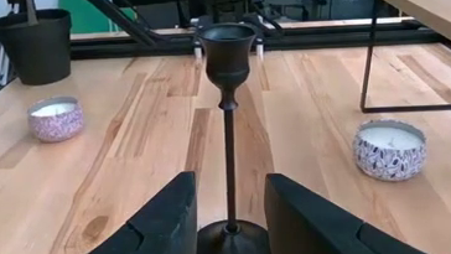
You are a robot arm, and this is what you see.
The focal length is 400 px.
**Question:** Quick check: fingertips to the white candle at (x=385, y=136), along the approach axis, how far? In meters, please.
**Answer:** Around 0.248 m.

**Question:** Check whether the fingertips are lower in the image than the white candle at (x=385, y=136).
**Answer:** Yes.

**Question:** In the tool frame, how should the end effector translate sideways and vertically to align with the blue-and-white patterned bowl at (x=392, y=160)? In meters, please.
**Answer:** Right: 0.154 m; down: 0.100 m.

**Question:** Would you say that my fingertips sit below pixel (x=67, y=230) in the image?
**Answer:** No.

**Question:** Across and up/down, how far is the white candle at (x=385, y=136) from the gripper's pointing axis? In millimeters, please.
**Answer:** Right: 161 mm; down: 91 mm.

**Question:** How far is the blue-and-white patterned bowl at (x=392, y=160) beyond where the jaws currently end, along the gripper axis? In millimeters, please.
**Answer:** Around 216 mm.

